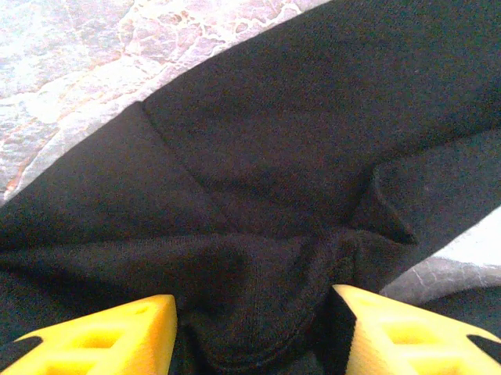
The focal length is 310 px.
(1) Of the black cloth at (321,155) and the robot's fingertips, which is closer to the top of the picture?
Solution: The black cloth at (321,155) is closer to the top edge than the robot's fingertips.
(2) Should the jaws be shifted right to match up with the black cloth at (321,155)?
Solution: yes
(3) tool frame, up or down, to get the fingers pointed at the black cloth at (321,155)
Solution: Shift up.
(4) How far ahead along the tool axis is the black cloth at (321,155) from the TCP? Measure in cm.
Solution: Around 3.0 cm to go.
